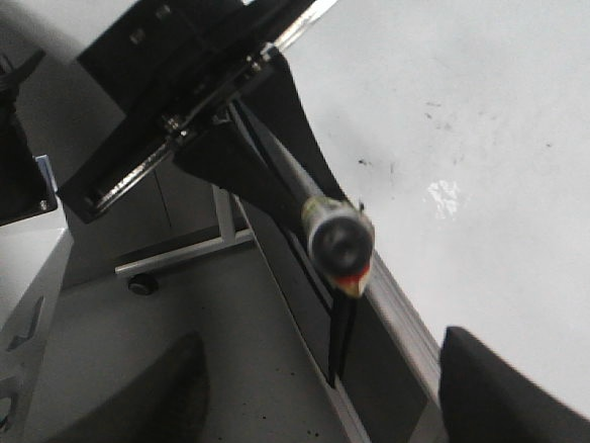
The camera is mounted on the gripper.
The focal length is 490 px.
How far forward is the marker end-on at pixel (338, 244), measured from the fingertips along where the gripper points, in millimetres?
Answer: 50 millimetres.
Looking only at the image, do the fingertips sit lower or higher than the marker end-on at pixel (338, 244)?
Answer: Lower.
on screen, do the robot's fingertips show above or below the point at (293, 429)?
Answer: Above.
